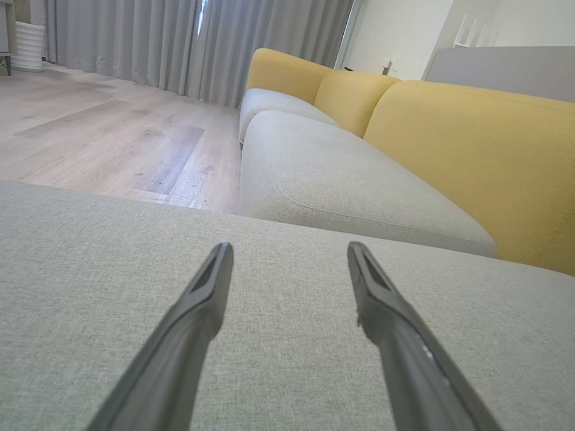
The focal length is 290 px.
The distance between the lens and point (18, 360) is 13.6 cm.
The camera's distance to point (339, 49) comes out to 328.6 cm.
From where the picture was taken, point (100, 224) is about 26.1 cm away.
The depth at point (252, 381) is 15.7 cm.
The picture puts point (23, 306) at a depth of 16.2 cm.
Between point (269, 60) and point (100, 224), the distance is 260.5 cm.
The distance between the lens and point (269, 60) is 250.9 cm.
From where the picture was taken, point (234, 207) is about 118.4 cm away.
